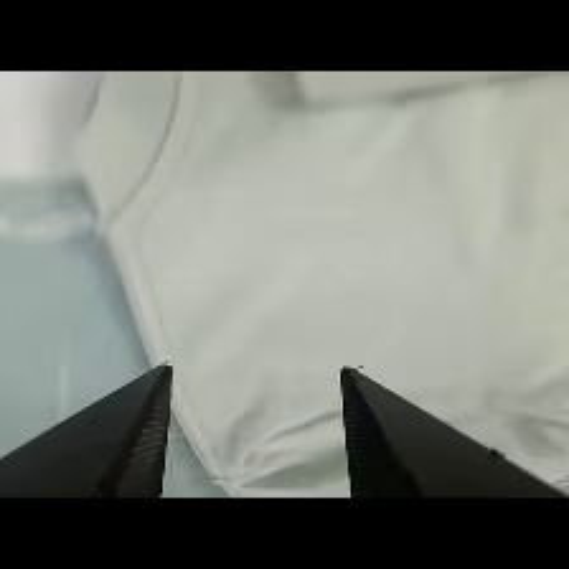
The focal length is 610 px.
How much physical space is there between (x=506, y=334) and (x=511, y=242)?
6.3 cm

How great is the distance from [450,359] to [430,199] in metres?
0.106

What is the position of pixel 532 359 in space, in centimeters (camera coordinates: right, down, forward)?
(15.3, 3.7, 35.1)

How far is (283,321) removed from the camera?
10.48 inches

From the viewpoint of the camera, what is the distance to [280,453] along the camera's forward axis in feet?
1.055

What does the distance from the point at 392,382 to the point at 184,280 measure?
0.136m

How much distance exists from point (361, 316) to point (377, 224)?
4.9 cm

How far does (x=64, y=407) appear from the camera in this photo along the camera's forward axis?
0.832 feet

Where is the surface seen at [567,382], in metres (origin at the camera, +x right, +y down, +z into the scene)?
(0.188, 0.055, 0.379)

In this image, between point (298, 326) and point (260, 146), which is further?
point (298, 326)

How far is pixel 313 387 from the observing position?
299 millimetres

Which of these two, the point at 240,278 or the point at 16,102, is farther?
the point at 240,278

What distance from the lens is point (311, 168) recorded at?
226 millimetres

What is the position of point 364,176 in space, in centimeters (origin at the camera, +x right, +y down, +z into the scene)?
(3.8, -4.6, 23.7)

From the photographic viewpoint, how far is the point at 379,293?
0.277 m

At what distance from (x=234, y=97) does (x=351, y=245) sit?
0.083m

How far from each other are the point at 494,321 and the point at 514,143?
0.335 feet

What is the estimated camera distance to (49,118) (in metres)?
0.186

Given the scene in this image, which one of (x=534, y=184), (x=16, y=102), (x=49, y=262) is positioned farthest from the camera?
(x=534, y=184)

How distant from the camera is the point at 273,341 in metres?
0.271

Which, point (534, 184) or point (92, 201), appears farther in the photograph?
point (534, 184)

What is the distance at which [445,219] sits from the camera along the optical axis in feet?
0.866

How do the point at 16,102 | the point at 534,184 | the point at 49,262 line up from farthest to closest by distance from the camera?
the point at 534,184 > the point at 49,262 > the point at 16,102
